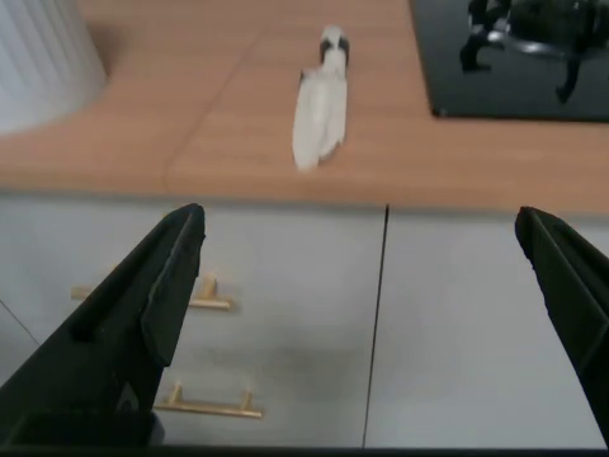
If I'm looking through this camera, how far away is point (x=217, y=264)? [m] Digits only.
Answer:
0.338
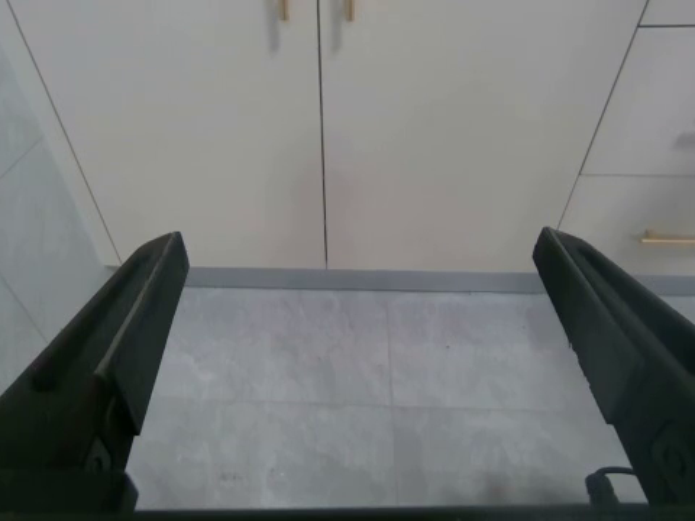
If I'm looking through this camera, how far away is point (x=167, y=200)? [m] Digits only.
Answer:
0.825
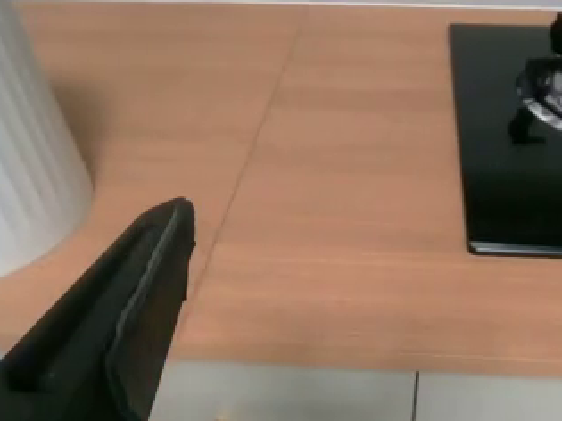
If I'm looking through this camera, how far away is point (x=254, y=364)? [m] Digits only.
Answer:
0.357
